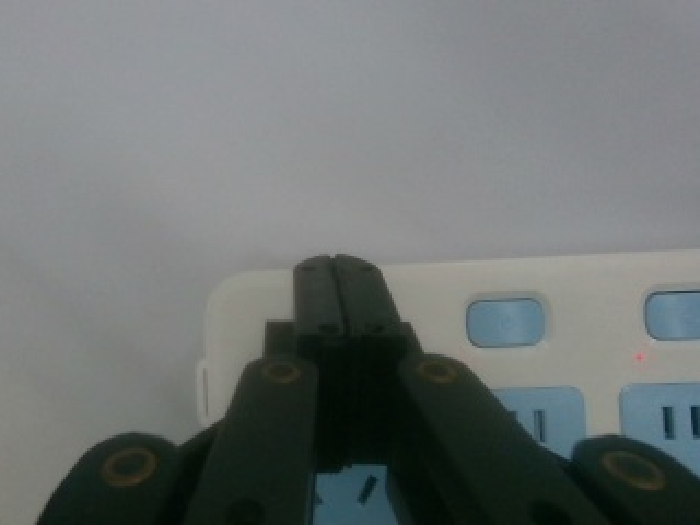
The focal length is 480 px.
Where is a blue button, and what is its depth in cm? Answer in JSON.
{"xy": [504, 320], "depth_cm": 11.6}
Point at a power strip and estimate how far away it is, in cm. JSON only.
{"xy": [589, 324], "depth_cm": 11.4}
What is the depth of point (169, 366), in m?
0.15
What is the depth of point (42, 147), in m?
0.16
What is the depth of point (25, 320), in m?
0.16
